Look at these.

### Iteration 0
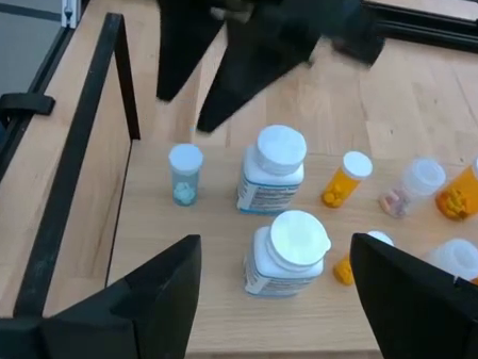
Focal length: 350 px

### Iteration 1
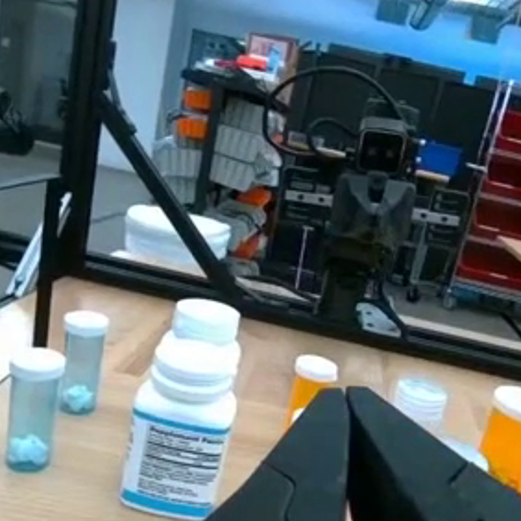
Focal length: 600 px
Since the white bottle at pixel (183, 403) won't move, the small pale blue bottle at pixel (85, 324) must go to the right in the image to meet it.
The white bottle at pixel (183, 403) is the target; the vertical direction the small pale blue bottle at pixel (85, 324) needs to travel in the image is down.
